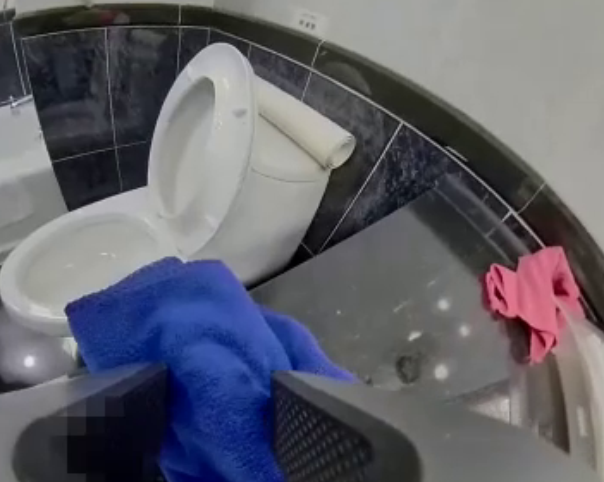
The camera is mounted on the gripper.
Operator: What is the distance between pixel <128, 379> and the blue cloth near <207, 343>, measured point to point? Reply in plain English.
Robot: Going straight from pixel <128, 379> to the blue cloth near <207, 343> covers 0.039 m.
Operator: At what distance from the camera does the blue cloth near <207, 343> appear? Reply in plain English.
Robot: The estimated depth of the blue cloth near <207, 343> from the camera is 0.108 m.
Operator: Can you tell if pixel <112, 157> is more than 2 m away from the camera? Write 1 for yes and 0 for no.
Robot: 0
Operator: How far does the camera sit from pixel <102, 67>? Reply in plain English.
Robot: Pixel <102, 67> sits 0.512 m from the camera.
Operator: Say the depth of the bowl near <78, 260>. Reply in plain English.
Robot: The bowl near <78, 260> lies at roughly 0.536 m from the camera.
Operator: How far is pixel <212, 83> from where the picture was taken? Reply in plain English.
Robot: From the viewpoint of this photo, pixel <212, 83> is 0.434 m away.
